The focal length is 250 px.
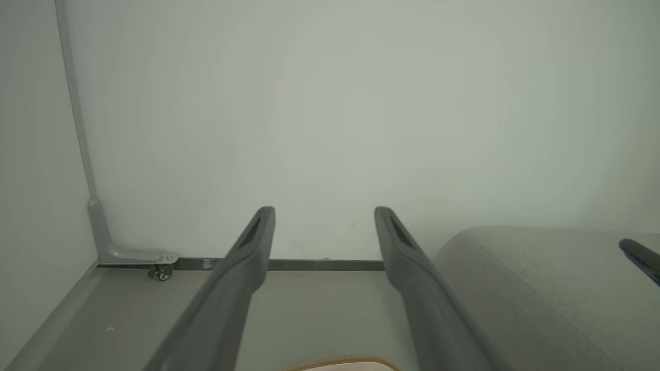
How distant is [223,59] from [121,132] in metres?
0.318

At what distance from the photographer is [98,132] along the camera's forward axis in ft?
1.981

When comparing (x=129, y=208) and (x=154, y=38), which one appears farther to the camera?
(x=129, y=208)

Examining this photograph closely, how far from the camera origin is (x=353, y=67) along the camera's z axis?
2.130 feet

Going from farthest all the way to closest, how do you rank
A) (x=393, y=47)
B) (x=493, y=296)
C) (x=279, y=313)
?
(x=279, y=313) > (x=393, y=47) > (x=493, y=296)

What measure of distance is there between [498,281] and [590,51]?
80.7cm

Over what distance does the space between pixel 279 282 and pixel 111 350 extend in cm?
44.1

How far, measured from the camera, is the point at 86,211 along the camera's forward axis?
2.024 ft

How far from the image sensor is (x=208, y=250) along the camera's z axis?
794 mm

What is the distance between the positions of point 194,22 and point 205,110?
193 millimetres

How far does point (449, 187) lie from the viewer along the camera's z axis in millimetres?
853

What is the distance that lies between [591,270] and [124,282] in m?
1.152

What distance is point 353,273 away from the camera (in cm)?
92.5

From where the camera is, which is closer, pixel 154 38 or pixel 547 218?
pixel 154 38

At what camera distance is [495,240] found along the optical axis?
0.586 m

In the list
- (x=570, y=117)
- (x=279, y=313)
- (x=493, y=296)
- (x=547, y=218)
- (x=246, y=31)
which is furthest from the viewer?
(x=547, y=218)

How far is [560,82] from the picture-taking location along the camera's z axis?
75.0cm

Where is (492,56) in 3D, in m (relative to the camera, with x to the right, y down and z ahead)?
(0.456, -0.397, 0.685)

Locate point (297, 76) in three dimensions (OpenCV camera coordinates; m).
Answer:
(-0.084, -0.310, 0.637)

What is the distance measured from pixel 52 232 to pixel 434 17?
3.392 ft

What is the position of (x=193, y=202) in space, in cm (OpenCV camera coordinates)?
(-39.7, 1.7, 72.2)

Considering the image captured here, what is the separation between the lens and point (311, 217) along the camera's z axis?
815 mm
